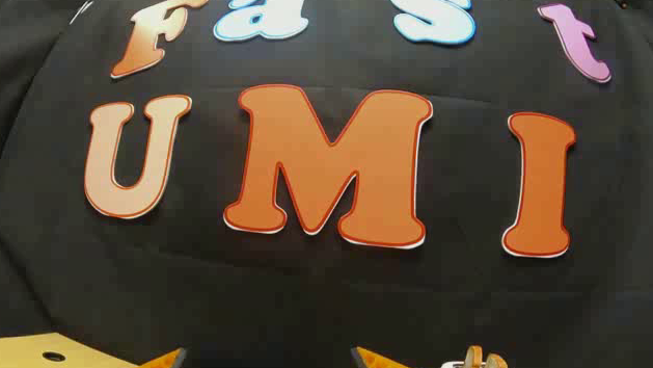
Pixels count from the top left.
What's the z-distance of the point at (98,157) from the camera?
0.65 metres.
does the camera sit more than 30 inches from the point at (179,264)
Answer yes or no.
No.
